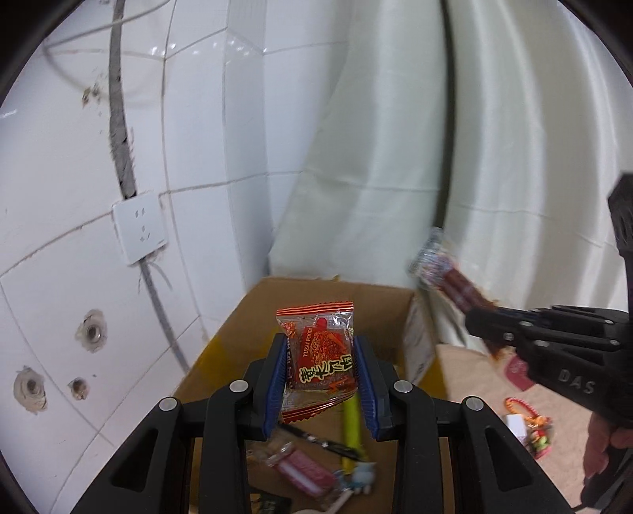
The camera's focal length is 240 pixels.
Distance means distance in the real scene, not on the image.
Q1. What is the Euclidean distance between pixel (175, 415) and pixel (357, 261)?
A1. 316 mm

Q2. Calculate the distance from pixel (154, 312) to pixel (364, 471).
A2. 395 mm

Q3. does pixel (292, 444) sit closer to the lens than pixel (364, 471) does
A3. No

Q4. What's the distance between pixel (405, 358) and pixel (449, 373)?
A4. 128 mm

